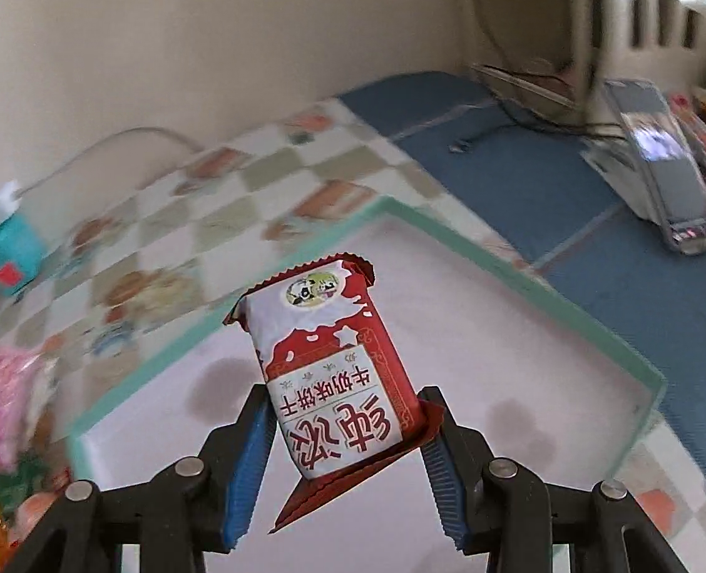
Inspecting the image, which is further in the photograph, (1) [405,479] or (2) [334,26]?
(2) [334,26]

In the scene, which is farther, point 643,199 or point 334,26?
point 334,26

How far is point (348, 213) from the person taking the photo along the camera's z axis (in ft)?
1.06

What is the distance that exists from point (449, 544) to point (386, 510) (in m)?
0.04

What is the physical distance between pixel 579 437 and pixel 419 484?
0.09 metres

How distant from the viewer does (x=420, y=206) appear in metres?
0.31

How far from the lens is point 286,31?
41.8 centimetres

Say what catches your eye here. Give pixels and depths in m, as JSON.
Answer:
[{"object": "stand", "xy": [628, 183], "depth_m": 0.282}]

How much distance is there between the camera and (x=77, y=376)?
26.5 cm

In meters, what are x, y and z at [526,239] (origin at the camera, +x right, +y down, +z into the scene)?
(0.132, -0.036, 0.270)

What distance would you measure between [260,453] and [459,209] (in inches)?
10.31

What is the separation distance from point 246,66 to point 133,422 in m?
0.43

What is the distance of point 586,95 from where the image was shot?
371 millimetres

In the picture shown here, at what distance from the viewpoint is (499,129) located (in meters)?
0.38

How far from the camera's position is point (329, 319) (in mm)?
114

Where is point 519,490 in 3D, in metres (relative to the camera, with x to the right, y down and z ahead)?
(0.035, 0.042, 0.066)

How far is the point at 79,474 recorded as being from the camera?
0.18 m

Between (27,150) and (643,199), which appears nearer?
(643,199)
